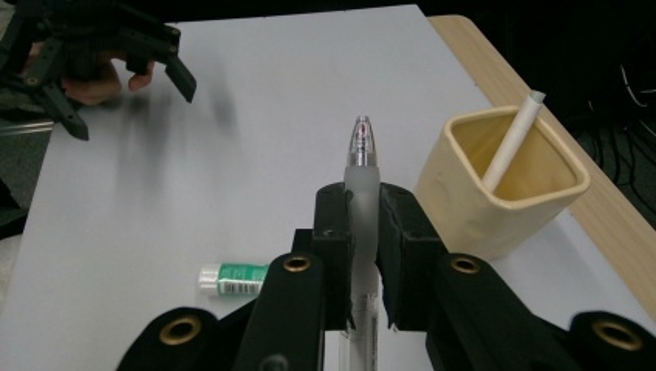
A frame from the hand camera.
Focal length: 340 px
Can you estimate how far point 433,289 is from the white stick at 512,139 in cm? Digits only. 21.6
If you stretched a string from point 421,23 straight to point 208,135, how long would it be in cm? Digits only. 36.6
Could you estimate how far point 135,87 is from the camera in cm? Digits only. 34.1
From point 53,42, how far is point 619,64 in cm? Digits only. 146.1
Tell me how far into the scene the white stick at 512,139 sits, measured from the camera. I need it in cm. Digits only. 24.7
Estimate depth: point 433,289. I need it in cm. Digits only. 7.2
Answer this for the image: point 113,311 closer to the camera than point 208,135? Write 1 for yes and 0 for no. 1
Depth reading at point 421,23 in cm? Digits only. 51.3
